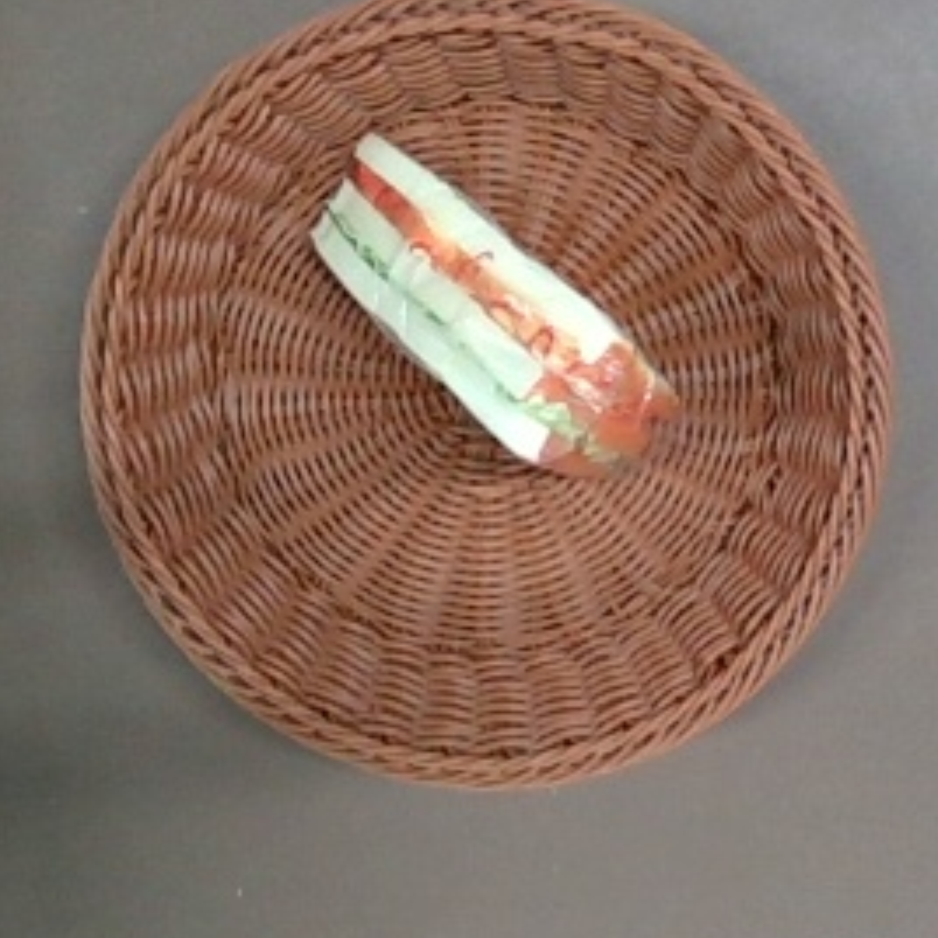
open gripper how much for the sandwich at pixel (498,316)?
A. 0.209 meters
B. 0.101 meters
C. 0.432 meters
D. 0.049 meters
D
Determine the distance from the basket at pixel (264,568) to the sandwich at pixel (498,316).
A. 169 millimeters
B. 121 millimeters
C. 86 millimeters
A
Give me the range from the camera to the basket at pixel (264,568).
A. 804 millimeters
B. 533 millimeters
B
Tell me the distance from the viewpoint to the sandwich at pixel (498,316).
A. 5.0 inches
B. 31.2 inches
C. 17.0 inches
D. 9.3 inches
C
